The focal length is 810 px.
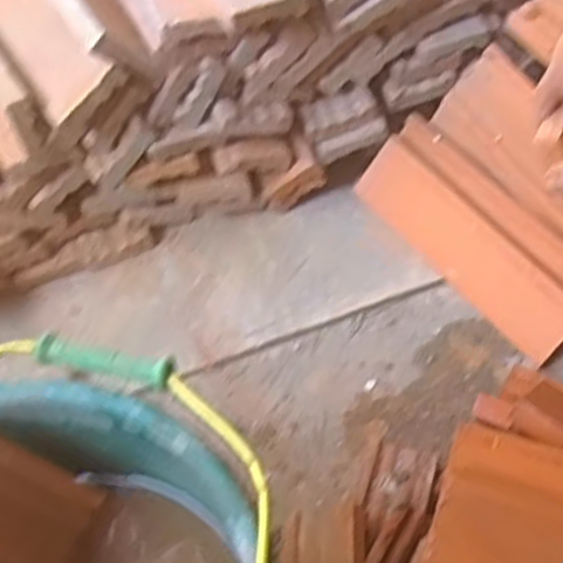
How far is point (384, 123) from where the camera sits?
0.735m

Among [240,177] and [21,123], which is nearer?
[21,123]

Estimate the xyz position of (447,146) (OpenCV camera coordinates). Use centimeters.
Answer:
(14.8, -11.9, 71.7)

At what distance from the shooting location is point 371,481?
2.053ft

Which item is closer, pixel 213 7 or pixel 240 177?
pixel 213 7

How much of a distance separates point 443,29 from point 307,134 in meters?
0.147

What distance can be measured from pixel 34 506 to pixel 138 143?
12.35 inches

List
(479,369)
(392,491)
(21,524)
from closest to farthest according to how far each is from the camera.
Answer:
(21,524)
(392,491)
(479,369)

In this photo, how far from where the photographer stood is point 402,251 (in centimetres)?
73.6

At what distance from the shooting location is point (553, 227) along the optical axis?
66.8 centimetres

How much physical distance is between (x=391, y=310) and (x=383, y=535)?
8.41 inches

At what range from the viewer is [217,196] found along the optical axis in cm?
74.1

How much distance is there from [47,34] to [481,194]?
1.197 feet

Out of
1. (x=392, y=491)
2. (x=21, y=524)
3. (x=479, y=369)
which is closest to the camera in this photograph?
(x=21, y=524)

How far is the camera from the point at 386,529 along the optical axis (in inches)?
22.76

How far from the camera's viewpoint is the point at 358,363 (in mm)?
695

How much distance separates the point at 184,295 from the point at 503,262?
0.948ft

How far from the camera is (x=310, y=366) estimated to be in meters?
0.706

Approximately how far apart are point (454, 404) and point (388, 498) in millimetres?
102

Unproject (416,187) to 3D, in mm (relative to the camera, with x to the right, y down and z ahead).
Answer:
(119, -81, 709)

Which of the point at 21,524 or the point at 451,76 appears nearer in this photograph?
the point at 21,524

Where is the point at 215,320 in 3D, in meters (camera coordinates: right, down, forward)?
(-0.055, 0.036, 0.740)

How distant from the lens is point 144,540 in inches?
20.82
